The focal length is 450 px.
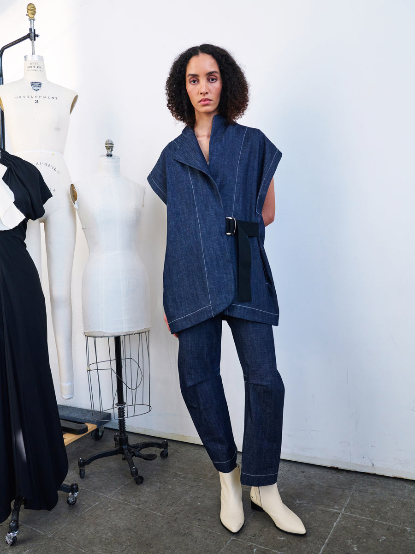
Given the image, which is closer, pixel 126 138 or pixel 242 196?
pixel 242 196

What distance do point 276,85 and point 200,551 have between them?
189 cm

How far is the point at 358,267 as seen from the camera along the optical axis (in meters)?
1.92

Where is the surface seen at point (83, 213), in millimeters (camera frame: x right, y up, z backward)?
(-530, 273, -1911)

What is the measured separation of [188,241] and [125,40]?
1.56 m

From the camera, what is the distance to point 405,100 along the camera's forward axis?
5.82 ft

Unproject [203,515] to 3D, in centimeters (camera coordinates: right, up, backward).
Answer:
(-1, -88, -164)

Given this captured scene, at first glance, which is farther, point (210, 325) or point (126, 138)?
point (126, 138)

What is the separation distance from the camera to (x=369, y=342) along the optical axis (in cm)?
191

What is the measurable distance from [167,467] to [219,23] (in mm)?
2127

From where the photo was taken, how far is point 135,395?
100 inches

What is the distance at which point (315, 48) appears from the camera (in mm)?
1930

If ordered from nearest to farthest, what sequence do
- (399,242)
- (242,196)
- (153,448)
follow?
(242,196) → (399,242) → (153,448)

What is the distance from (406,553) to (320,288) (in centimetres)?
103

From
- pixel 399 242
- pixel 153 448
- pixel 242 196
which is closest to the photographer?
pixel 242 196

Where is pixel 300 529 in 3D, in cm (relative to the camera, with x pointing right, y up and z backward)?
(31, -83, -148)

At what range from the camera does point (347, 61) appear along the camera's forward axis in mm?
1870

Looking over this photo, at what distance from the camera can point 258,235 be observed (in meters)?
1.55

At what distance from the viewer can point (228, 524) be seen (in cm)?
153

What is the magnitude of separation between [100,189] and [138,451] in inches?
48.4

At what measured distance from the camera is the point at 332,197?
1956 millimetres

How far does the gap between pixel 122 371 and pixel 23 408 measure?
1079mm

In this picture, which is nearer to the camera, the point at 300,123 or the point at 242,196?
the point at 242,196
